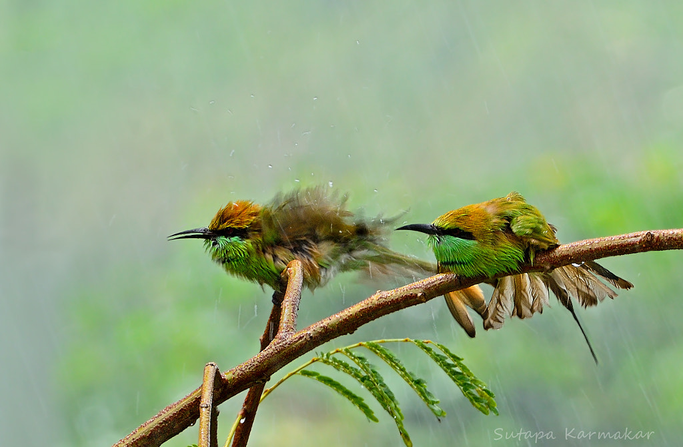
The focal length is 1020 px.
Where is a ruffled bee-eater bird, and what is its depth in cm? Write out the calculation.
Location: (302, 240)
Edge pixels: (171, 235), (435, 267)
Size in pixels = sqrt((435 - 171)^2 + (267 - 235)^2) = 266 px
True size ≈ 15.5 cm
Distance from the camera = focal length * true size / size in pixels = 1020 * 15.5 / 266 = 59.4 cm
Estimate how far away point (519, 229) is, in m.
0.465
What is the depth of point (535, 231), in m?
0.462
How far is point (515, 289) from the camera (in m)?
0.508
